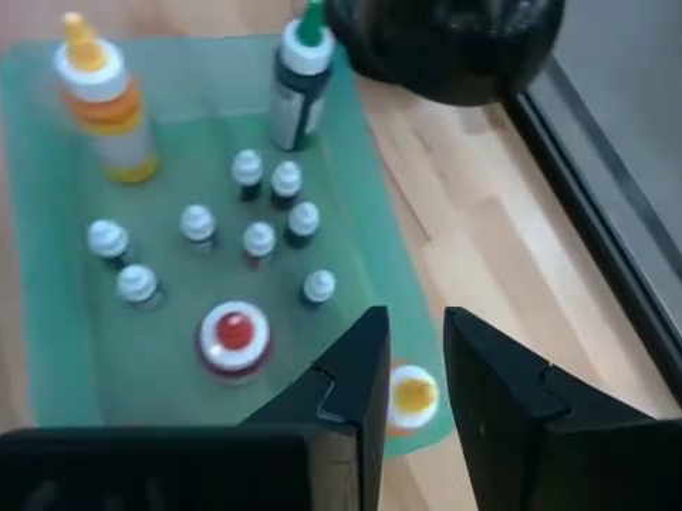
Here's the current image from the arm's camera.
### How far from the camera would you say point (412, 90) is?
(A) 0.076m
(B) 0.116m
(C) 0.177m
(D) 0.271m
(D) 0.271m

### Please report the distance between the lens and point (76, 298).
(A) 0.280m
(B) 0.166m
(A) 0.280m

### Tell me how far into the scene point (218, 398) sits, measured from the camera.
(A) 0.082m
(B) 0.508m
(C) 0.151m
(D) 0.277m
(D) 0.277m

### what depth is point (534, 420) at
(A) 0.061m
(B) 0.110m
(A) 0.061m

